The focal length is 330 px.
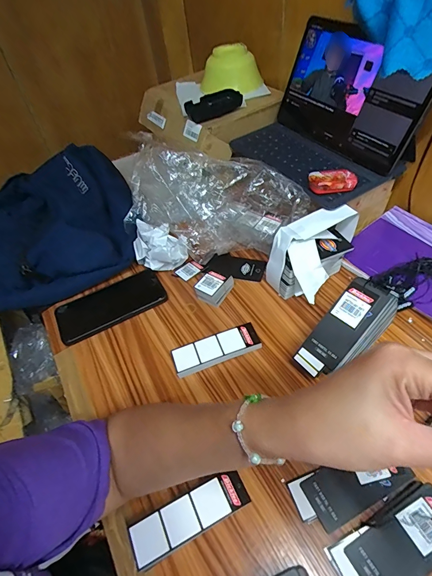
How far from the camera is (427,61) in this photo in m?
0.349

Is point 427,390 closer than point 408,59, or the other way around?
point 427,390

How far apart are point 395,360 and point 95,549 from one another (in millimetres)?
492

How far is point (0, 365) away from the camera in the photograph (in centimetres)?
48.5

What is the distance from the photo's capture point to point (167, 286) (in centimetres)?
56.1

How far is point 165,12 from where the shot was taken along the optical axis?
0.881 metres

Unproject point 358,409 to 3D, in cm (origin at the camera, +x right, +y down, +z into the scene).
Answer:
(7.4, 6.3, 17.1)

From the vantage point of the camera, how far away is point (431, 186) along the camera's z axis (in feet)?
1.744

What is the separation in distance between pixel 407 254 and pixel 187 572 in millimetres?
517

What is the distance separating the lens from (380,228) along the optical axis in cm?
57.8

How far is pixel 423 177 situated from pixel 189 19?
783mm

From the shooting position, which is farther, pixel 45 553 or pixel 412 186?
pixel 412 186

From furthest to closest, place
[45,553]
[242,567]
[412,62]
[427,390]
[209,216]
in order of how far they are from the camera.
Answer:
[209,216] > [412,62] > [242,567] > [45,553] > [427,390]

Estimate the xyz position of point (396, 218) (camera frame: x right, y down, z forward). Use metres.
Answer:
(0.314, -0.121, 0.577)

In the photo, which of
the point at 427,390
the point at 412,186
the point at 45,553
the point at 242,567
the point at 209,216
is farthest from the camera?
the point at 412,186

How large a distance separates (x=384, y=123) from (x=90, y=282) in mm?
531

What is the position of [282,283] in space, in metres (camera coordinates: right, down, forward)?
(0.101, -0.007, 0.501)

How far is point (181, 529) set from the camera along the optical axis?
0.319 meters

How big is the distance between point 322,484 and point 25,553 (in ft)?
0.893

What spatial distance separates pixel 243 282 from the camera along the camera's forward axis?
543mm

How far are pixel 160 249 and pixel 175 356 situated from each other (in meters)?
0.169

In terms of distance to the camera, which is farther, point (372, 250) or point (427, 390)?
point (372, 250)

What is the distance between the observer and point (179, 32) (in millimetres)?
917
